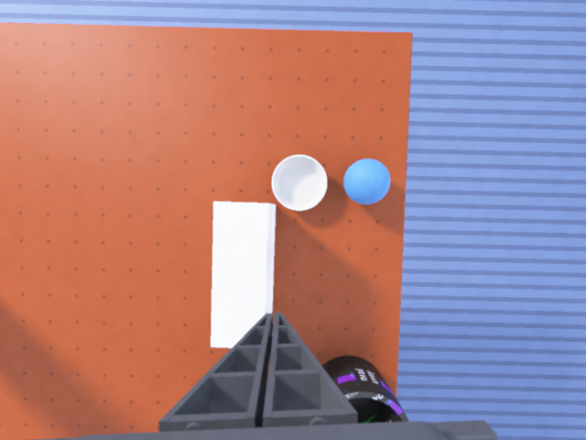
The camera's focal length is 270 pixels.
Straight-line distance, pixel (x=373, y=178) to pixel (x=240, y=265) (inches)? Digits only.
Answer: 5.3
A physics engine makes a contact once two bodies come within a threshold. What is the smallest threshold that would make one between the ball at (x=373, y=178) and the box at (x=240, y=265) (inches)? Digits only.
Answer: 2.7
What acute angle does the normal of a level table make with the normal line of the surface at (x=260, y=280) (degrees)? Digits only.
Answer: 1
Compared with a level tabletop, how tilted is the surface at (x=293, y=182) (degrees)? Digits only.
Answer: 0
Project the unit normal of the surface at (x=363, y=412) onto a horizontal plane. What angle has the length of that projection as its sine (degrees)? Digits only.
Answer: 0
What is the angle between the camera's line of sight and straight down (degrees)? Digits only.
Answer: 3
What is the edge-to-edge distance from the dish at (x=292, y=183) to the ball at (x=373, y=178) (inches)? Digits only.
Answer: 0.6
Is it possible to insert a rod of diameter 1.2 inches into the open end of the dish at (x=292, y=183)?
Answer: yes
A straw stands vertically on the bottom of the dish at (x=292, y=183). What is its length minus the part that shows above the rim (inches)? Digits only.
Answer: 0.6
